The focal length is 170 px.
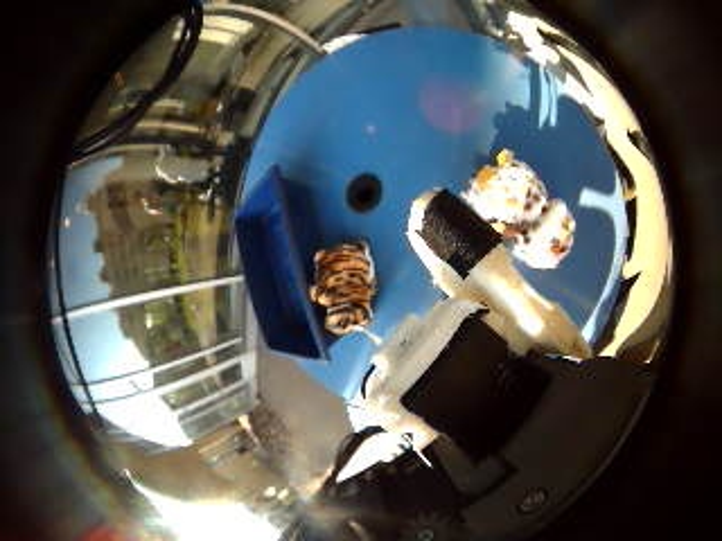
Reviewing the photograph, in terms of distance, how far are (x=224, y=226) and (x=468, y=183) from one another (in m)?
2.148

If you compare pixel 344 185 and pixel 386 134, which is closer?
pixel 386 134

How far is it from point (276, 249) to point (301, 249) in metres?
0.195

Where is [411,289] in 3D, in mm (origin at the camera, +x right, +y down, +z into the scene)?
(88, 40, 286)

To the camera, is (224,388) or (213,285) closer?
(213,285)

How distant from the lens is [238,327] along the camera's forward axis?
201.8cm

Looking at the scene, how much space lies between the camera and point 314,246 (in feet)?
1.133

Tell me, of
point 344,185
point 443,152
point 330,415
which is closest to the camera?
point 443,152

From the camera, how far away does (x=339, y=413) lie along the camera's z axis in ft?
5.230

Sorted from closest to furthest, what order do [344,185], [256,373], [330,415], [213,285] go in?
[344,185], [213,285], [330,415], [256,373]

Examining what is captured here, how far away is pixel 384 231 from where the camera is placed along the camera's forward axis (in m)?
0.296

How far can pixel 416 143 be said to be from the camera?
24.3cm

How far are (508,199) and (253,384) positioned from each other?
4.356 m

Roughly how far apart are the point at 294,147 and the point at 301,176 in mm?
103

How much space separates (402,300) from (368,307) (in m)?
0.080

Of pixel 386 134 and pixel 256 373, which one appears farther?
pixel 256 373

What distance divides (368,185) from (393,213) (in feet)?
0.227

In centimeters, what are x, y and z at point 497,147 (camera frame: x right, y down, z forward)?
(21.0, -18.3, 18.0)

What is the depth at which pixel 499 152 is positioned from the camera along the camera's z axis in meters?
0.179

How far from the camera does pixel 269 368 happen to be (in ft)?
7.474

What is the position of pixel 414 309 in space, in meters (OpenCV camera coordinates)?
(0.094, 0.076, 0.288)

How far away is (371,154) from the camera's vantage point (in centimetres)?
28.5

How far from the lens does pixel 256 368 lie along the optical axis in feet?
8.543
